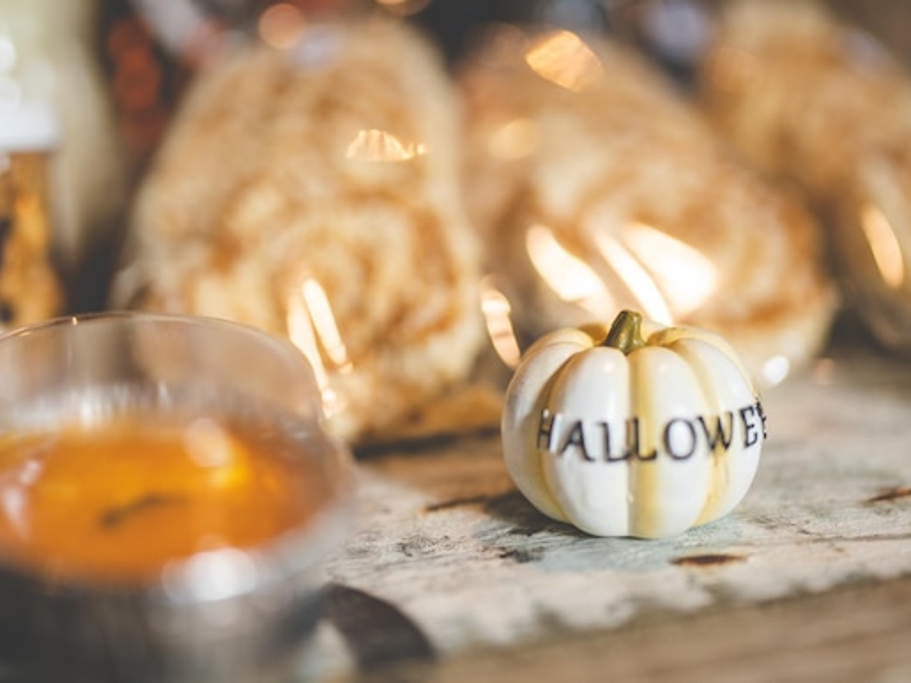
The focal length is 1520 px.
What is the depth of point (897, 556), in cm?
31.7
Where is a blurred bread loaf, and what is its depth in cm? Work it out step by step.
Pixel: (322, 216)
Edges: (244, 53), (414, 414)
Apparent size = sqrt((414 - 244)^2 + (414 - 53)^2) = 399 px
Physical size: about 10.6 cm
Distance from the camera = focal length * physical size / apparent size = 1520 * 10.6 / 399 = 40.4 cm
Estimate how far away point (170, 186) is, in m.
0.424
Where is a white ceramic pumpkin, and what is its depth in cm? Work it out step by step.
Pixel: (632, 429)
Edges: (503, 422), (765, 434)
Apparent size = sqrt((765 - 503)^2 + (434 - 422)^2) = 262 px
Physical size: about 5.5 cm
Distance from the camera = focal length * physical size / apparent size = 1520 * 5.5 / 262 = 31.9 cm
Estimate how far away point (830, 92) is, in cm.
51.1
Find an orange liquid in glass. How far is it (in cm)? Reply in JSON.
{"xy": [130, 496], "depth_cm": 28.2}
